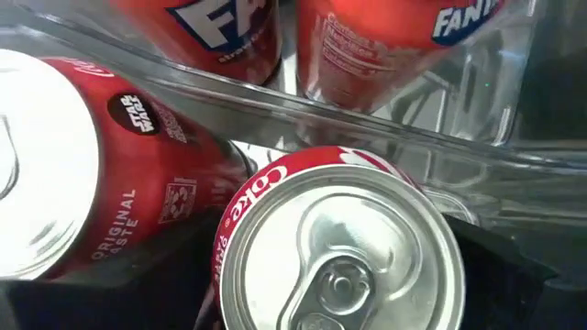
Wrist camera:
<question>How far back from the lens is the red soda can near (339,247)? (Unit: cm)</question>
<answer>6.8 cm</answer>
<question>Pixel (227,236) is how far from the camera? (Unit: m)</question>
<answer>0.073 m</answer>
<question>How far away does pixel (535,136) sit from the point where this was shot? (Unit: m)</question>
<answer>0.180 m</answer>
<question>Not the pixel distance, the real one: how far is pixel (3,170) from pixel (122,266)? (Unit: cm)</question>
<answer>2.8 cm</answer>
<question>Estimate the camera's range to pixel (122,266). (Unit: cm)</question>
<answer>6.2 cm</answer>
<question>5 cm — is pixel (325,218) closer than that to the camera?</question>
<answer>no</answer>
